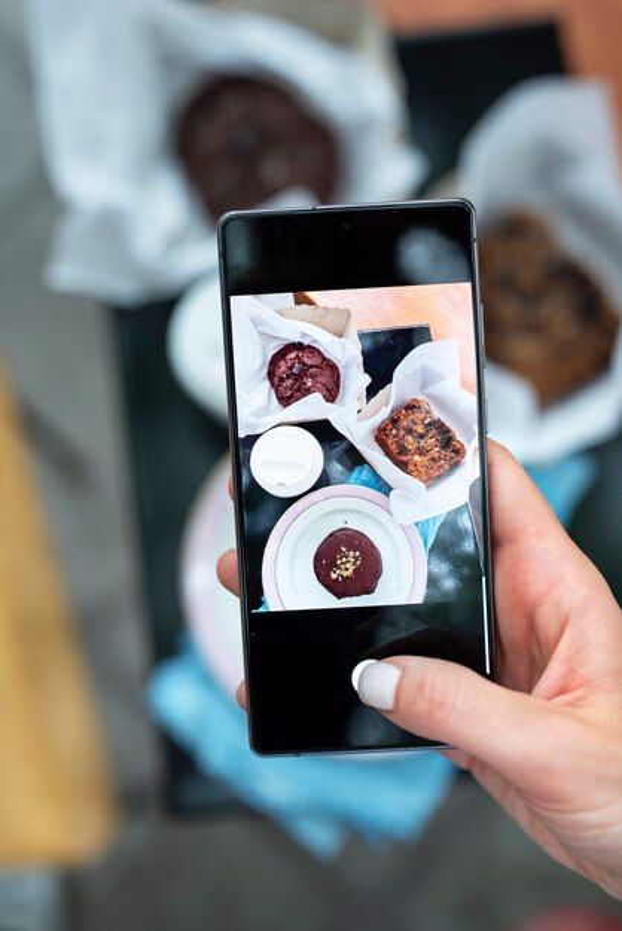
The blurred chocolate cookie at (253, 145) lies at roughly 73.5 centimeters from the camera.
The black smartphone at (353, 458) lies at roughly 47.9 centimeters from the camera.
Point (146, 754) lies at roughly 97.1 centimeters from the camera.
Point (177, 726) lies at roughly 70.9 centimeters from the camera.
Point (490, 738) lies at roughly 47.3 centimeters from the camera.
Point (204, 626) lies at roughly 66.4 centimeters from the camera.
